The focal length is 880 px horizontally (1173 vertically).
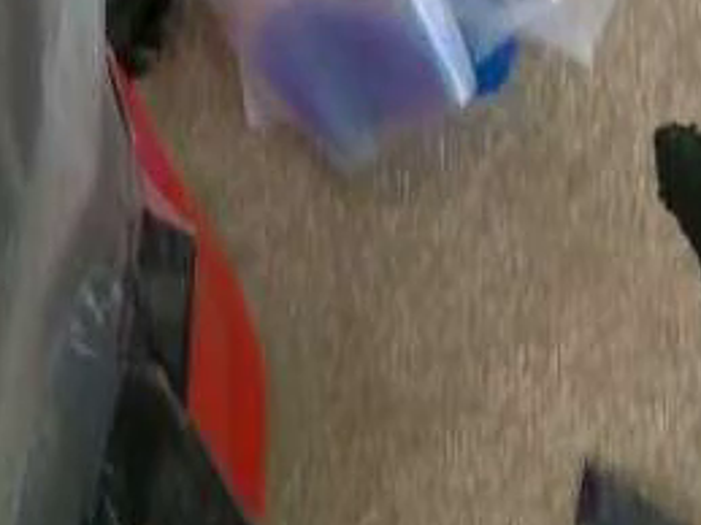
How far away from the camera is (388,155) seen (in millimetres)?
341

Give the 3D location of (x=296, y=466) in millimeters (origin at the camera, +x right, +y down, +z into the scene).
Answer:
(-21, 55, 328)

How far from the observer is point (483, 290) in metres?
0.328

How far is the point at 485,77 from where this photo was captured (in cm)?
31.1

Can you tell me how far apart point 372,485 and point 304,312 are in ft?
0.172

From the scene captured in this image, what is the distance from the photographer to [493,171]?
33.4cm

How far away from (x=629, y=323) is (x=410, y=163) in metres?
0.085

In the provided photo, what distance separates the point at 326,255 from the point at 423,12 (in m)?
0.083

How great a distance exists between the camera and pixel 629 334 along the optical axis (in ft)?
1.044

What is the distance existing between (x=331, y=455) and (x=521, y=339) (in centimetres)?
7.3

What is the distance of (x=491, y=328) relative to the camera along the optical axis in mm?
326

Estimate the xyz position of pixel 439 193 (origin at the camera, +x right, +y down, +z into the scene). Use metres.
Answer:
(0.032, -0.020, 0.336)

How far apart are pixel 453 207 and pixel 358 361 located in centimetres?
5.5

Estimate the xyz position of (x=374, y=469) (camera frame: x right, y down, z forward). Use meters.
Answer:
(0.007, 0.054, 0.324)

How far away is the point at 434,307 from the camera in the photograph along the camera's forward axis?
1.083 ft

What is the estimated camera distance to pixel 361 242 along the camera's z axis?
1.108ft

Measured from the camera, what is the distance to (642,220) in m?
0.324

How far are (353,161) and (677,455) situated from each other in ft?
0.422
